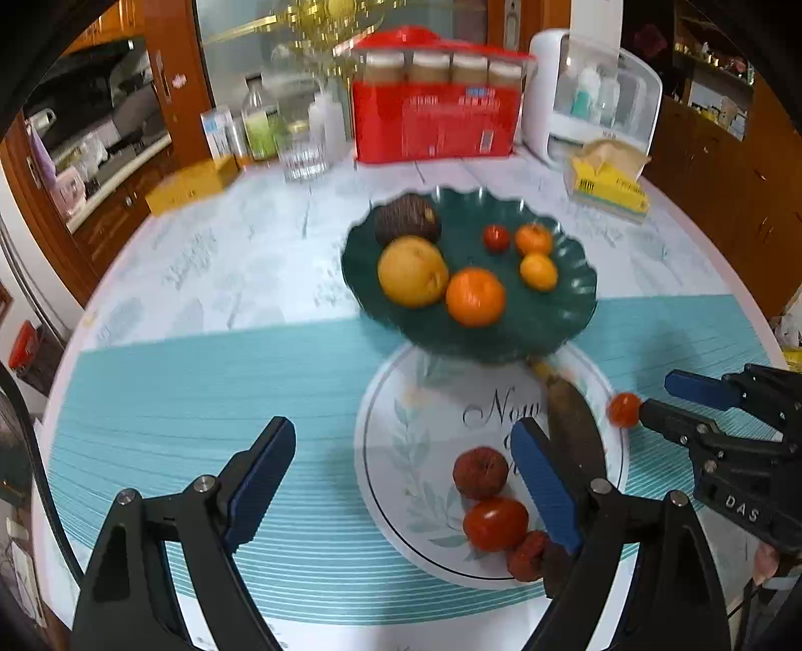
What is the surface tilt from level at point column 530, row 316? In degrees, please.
Approximately 9 degrees
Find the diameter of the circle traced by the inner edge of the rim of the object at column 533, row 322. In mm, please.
Approximately 223 mm
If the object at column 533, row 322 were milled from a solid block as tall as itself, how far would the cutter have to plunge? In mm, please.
Approximately 20 mm
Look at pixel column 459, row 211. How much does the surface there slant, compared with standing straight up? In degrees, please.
Approximately 65 degrees
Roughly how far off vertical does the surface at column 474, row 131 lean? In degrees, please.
Approximately 8 degrees
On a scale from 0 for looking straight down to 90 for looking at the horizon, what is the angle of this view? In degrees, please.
Approximately 38 degrees
